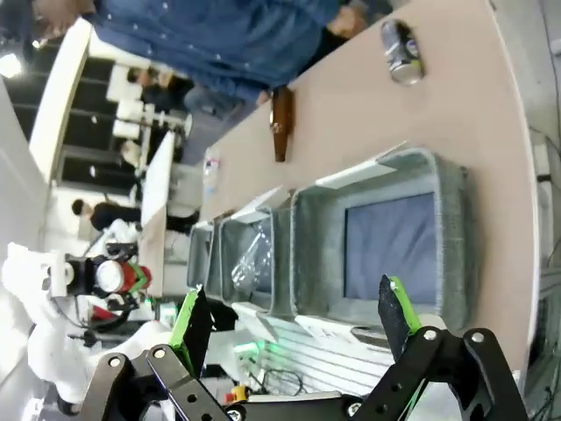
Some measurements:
**Question:** In this picture, how far from the camera is the spot at pixel <471, 77>? A rough figure will do.
**Answer:** 37 centimeters.

**Question:** What's the distance to the spot at pixel <84, 100> from the camera position? A rough figure will do.
**Answer:** 483 centimeters.

**Question:** distance camera the spot at pixel <387, 386>
A rough figure will do.
**Answer:** 8 centimeters.

**Question:** What's the depth of the spot at pixel <511, 335> in this frame? A rough figure will do.
**Answer:** 30 centimeters.

